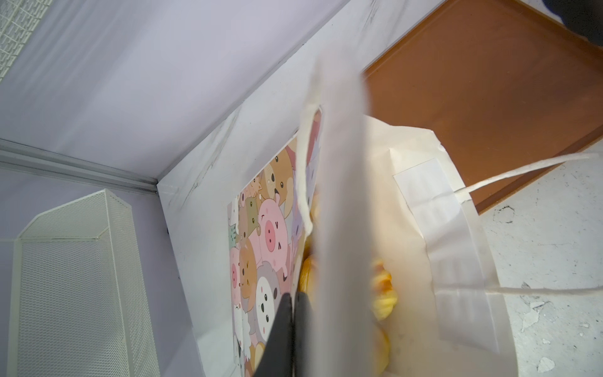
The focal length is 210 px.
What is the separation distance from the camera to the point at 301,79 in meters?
0.44

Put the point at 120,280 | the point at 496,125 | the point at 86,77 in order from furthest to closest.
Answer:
the point at 86,77 → the point at 496,125 → the point at 120,280

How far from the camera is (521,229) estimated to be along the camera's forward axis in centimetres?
26.1

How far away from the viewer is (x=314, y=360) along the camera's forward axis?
0.06 m

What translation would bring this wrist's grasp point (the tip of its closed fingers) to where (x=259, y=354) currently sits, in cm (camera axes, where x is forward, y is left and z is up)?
(6.8, 2.7, -7.0)

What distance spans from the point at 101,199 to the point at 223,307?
10.63 inches

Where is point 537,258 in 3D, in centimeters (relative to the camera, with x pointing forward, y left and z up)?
(25.1, -28.8, -8.1)

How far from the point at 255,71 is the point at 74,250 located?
46.2cm

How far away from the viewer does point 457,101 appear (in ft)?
1.02

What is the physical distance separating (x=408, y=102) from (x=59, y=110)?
23.43 inches

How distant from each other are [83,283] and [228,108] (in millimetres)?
409

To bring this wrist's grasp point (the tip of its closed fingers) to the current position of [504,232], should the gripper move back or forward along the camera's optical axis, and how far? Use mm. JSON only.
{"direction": "forward", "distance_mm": 173}

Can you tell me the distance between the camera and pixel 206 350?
0.41 meters

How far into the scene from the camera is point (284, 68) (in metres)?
0.46

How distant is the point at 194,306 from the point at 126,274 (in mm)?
201

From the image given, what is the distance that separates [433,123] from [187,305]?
22.40 inches

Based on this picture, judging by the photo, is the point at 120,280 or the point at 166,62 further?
the point at 166,62

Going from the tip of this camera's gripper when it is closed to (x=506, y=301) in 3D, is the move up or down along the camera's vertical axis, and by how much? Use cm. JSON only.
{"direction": "down", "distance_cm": 8.1}

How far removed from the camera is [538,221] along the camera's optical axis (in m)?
0.26

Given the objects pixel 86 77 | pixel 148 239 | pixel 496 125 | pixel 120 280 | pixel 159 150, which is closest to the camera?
pixel 120 280

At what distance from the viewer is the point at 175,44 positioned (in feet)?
1.23

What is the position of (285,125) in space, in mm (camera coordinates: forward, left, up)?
(433, 21, 114)

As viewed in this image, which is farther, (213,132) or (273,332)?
(213,132)

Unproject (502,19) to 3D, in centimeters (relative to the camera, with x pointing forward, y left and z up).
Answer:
(30.9, -30.2, 22.7)

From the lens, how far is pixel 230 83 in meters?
0.48

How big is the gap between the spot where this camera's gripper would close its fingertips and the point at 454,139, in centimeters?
33.1

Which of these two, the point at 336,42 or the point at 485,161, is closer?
the point at 485,161
